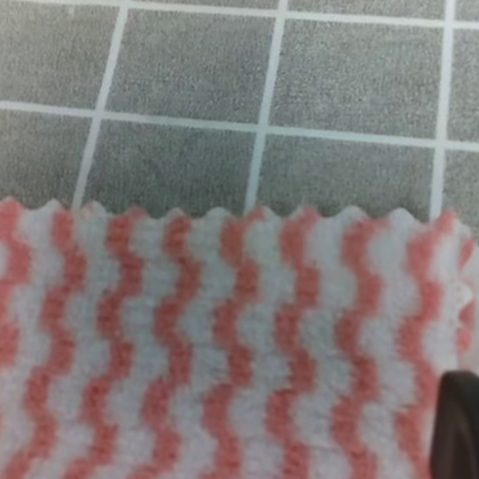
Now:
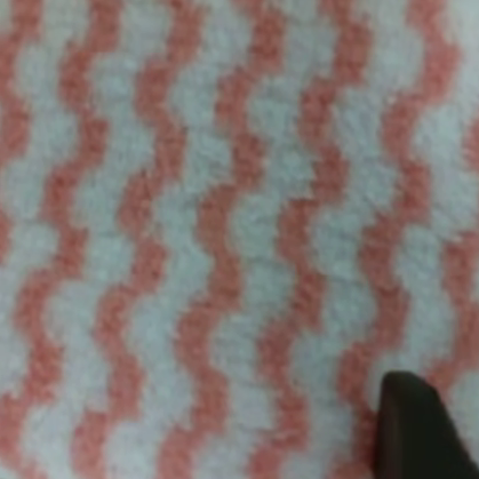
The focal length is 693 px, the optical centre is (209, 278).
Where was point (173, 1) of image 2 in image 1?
[179, 259]
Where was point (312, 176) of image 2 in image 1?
[289, 372]
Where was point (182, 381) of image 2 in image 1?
out of view
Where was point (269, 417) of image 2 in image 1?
out of view
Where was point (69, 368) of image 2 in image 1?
out of view
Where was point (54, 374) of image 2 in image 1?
out of view
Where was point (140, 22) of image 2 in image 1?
[156, 274]
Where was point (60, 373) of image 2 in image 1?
out of view
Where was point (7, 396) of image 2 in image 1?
out of view
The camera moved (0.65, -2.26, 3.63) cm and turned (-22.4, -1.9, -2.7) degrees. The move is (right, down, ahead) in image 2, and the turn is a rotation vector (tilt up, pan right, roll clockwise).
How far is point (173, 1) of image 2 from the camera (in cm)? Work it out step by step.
Same point in image 1: (179, 259)
Lens distortion: small
Without the rotation = (179, 259) rotated by (22.4, 1.9, 2.7) degrees = (208, -31)
Shift in x = 208 - 173 = 35 px
Pixels from centre = 208 - 209 = -1 px
Depth = (focal length · move right - pixels from centre · move ahead) / shift = (693 · 0.65 - (-1) · 3.63) / 35 = (450.45 - (-3.63)) / 35 = 454.08 / 35 = 13.0 cm
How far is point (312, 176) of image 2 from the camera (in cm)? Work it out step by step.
Same point in image 1: (289, 372)
Lens distortion: small
Without the rotation = (289, 372) rotated by (22.4, 1.9, 2.7) degrees = (317, 101)
Shift in y = 101 - 176 = -75 px
Pixels from centre = 101 - 278 = -177 px
Depth = (focal length · move down - pixels from centre · move ahead) / shift = (693 · (-2.26) - (-177) · 3.63) / (-75) = (-1566.18 - (-642.51)) / (-75) = -923.67 / (-75) = 12.3 cm
